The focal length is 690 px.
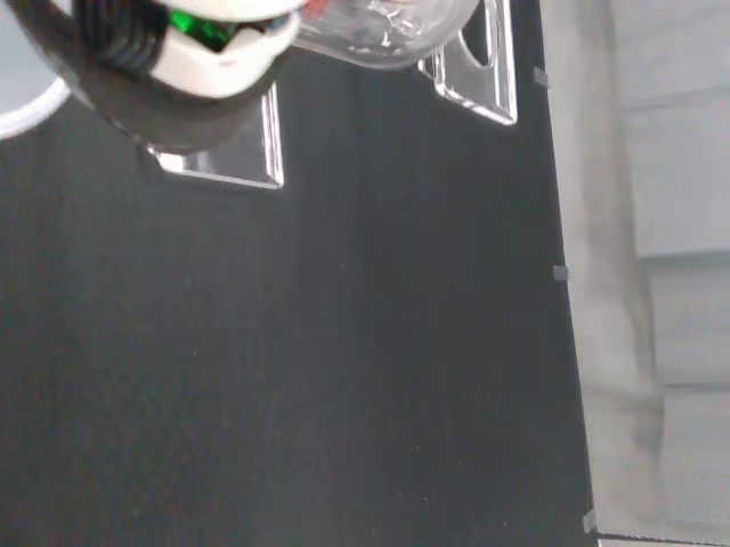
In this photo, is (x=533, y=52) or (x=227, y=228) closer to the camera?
(x=227, y=228)

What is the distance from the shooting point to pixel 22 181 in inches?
12.57

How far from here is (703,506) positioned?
84.1 centimetres

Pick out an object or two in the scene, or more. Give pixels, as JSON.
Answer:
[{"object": "clear weighing funnel", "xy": [383, 26]}]

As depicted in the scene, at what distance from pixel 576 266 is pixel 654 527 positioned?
1.099 feet

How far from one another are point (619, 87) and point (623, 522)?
0.543 metres

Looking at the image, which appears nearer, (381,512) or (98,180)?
(98,180)

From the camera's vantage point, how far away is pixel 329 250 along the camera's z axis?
48.6cm

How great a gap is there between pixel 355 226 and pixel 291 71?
4.63 inches

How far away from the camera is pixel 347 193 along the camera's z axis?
50.9cm

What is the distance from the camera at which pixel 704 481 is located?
0.840m

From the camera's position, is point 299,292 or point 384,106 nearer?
point 299,292

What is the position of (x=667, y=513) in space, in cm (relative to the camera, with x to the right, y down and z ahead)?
(36.5, 29.2, 85.8)

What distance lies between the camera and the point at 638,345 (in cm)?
86.9

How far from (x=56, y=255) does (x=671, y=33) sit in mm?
775

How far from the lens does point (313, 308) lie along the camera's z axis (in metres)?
0.467

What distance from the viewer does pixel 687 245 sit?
2.760ft

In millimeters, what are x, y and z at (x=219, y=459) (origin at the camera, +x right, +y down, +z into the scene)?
(-83, 104, 392)
